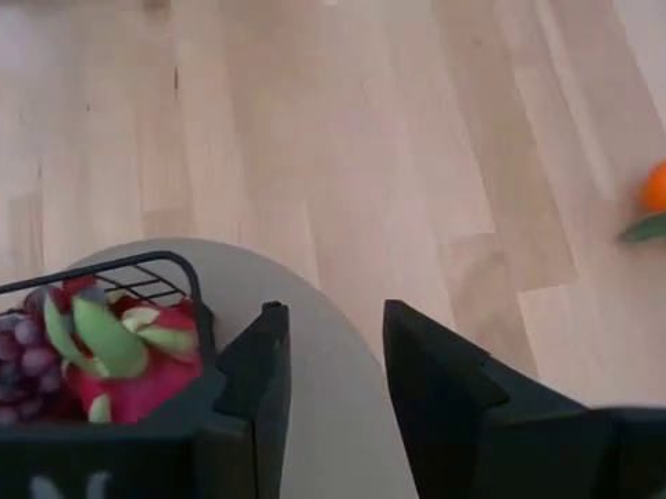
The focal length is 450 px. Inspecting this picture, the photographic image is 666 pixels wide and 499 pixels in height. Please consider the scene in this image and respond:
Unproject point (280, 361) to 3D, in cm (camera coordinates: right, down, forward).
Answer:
(-0.9, 1.9, 7.7)

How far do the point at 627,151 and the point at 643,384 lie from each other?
0.175m

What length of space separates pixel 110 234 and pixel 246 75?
0.189m

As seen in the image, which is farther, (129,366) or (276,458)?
(129,366)

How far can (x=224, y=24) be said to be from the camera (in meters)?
0.419

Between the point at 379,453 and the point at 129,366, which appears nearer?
the point at 129,366

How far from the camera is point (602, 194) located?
1.189 feet

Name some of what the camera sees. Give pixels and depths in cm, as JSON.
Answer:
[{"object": "pink dragon fruit", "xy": [120, 352], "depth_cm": 20.2}]

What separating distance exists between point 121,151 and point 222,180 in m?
0.103

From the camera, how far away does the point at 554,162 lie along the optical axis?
1.215 feet

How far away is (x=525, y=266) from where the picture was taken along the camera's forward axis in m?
0.353

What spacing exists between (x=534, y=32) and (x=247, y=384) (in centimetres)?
43.3

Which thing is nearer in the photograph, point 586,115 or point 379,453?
point 379,453

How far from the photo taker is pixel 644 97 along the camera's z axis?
14.91 inches

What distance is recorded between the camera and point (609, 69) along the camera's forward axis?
1.266 ft

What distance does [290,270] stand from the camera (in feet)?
1.176

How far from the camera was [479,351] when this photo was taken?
0.261 feet

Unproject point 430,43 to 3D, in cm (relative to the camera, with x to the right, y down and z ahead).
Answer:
(8.5, -18.1, 40.1)
